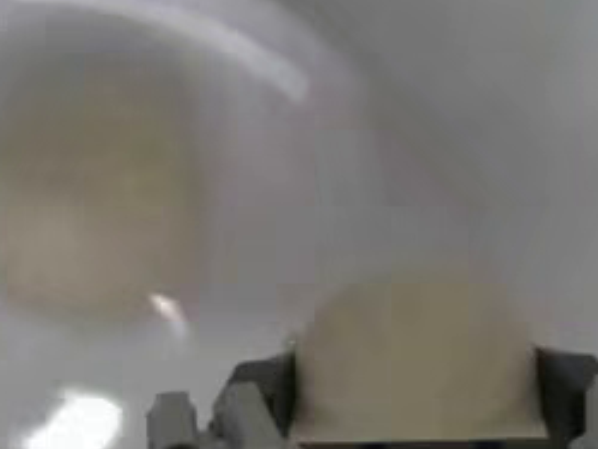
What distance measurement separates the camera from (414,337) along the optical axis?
22.8 centimetres

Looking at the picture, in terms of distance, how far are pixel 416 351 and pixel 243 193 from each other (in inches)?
4.20

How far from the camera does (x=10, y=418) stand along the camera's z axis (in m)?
0.301

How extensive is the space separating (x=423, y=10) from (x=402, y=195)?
0.254ft

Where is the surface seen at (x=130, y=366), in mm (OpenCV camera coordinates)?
(-61, 52, 304)

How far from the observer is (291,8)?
1.016 feet

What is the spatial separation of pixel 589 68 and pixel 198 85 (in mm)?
160

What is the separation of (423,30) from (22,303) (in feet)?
0.603

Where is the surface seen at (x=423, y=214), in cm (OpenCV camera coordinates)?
(4.9, -0.4, 30.2)

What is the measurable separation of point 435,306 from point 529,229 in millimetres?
106

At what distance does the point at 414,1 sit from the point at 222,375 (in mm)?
165

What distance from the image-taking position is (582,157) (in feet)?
1.047

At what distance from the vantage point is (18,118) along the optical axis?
11.64 inches

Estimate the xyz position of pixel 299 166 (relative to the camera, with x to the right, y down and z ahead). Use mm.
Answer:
(1, -22, 302)

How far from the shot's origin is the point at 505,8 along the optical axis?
31.6cm

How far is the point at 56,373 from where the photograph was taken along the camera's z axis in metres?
0.302

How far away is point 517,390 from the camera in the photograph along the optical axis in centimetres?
22.0

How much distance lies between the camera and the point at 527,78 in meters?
0.317
